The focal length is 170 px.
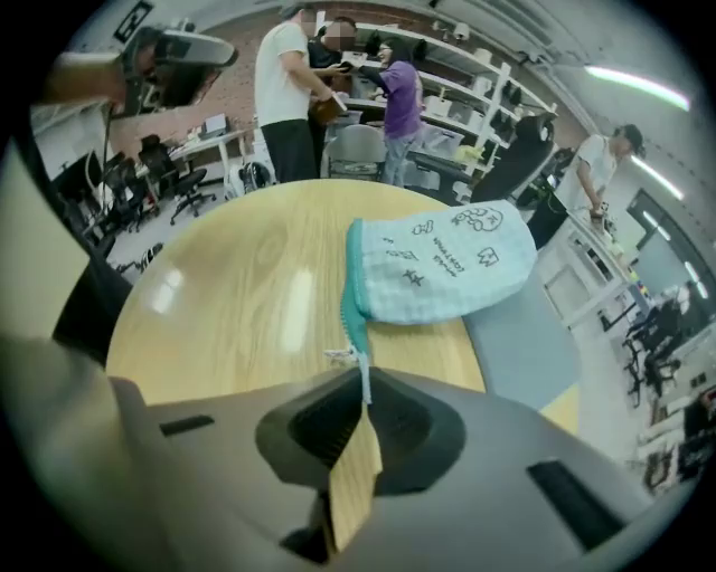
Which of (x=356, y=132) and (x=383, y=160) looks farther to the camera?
(x=383, y=160)

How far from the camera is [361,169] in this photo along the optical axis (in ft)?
4.169

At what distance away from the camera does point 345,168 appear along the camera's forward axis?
1248 millimetres

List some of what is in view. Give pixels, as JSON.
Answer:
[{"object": "pouch", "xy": [443, 261]}]

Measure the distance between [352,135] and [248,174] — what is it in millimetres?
1171

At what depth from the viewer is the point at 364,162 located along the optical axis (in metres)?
1.163

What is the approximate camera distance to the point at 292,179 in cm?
93.7

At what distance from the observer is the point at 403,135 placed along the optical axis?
1081mm

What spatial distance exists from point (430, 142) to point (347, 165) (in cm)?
118.7

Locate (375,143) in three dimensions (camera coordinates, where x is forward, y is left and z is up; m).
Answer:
(1.054, -0.081, 1.062)

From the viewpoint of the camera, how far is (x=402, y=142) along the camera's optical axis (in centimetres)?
114.9

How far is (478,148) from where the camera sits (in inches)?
59.35

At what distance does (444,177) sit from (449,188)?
0.180ft

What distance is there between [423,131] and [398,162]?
684mm

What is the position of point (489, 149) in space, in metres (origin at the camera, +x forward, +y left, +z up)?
(1.570, -1.666, 1.804)

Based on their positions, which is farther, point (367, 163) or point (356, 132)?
point (367, 163)

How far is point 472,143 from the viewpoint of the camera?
5.109ft
